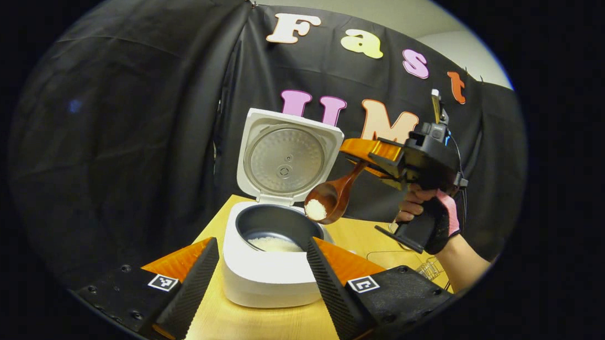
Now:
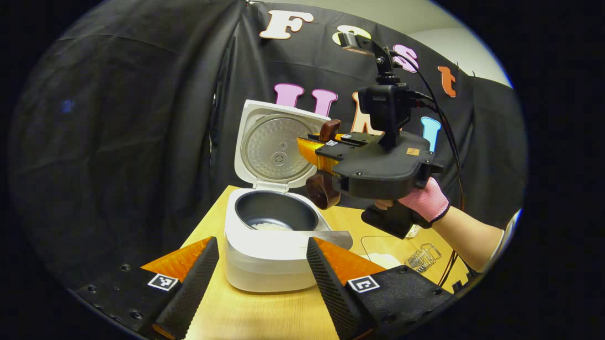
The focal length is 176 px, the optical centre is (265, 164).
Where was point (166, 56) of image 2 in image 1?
[169, 60]
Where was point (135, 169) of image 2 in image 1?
[136, 177]
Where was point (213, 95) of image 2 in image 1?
[218, 101]
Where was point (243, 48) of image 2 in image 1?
[249, 53]
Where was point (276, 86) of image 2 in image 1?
[283, 93]
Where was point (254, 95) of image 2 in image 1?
[259, 103]
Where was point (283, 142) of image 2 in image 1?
[289, 154]
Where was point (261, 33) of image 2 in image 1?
[267, 37]
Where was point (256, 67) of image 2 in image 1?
[262, 73]
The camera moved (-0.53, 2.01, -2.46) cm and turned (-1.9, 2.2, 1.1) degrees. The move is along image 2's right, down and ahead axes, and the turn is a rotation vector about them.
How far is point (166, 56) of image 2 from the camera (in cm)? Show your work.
Same point in image 1: (169, 60)
Lens distortion: too large to triangulate
Depth by eye ≈ 41.2 cm
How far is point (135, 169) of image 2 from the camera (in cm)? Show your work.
Same point in image 1: (136, 177)
Lens distortion: too large to triangulate
Depth by eye ≈ 46.1 cm
